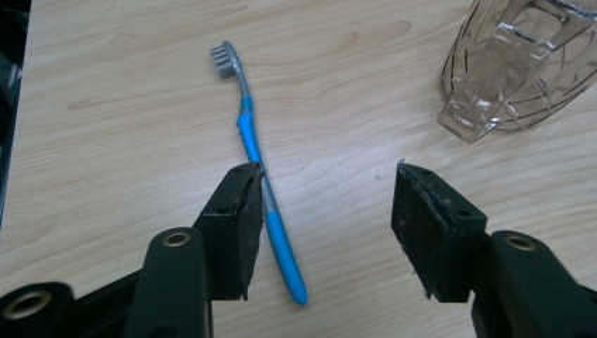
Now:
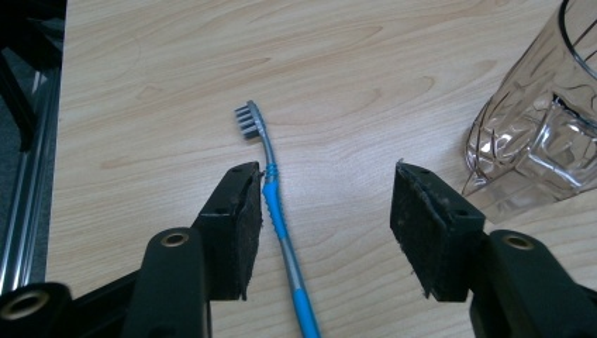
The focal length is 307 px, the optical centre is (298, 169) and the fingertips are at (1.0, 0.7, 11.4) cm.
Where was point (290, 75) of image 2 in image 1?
[268, 20]
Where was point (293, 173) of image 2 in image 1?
[270, 109]
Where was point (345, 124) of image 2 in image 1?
[322, 64]
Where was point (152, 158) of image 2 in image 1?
[123, 98]
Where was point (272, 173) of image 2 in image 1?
[246, 106]
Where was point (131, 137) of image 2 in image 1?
[102, 79]
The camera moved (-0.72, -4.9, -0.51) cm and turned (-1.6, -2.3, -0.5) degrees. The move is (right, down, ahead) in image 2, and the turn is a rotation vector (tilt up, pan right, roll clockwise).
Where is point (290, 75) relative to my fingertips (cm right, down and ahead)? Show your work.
In image 1: (268, 20)
Lens distortion: small
Corrected for the turn = (268, 20) rotated by (1.6, 2.3, 0.5) degrees = (281, 10)
Shift in y = 10 - 75 = -65 px
Pixels from centre = 10 - 169 = -159 px
Depth = (focal length * move down - pixels from centre * move ahead) / shift = (307 * (-4.9) - (-159) * (-0.51)) / (-65) = (-1504.3 - 81.09) / (-65) = -1585.39 / (-65) = 24.4 cm
Right of the camera = (x - centre x) * depth / focal length = (290 - 298) * 24.4 / 307 = -0.6 cm
Down from the camera = (y - centre y) * depth / focal length = (75 - 169) * 24.4 / 307 = -7.5 cm
Offset = (right, down, depth) - fingertips = (-0.6, -7.5, 24.4) - (1.0, 0.7, 11.4) = (-1.6, -8.2, 13.0) cm
Between the fingers? no
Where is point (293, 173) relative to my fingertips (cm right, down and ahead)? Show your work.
In image 1: (270, 109)
Lens distortion: small
Corrected for the turn = (270, 109) rotated by (1.6, 2.3, 0.5) degrees = (283, 100)
Shift in y = 100 - 173 = -73 px
Pixels from centre = 100 - 169 = -69 px
Depth = (focal length * move down - pixels from centre * move ahead) / shift = (307 * (-4.9) - (-69) * (-0.51)) / (-73) = (-1504.3 - 35.19) / (-73) = -1539.49 / (-73) = 21.1 cm
Right of the camera = (x - centre x) * depth / focal length = (293 - 298) * 21.1 / 307 = -0.3 cm
Down from the camera = (y - centre y) * depth / focal length = (173 - 169) * 21.1 / 307 = 0.3 cm
Offset = (right, down, depth) - fingertips = (-0.3, 0.3, 21.1) - (1.0, 0.7, 11.4) = (-1.3, -0.4, 9.7) cm
Between the fingers? no
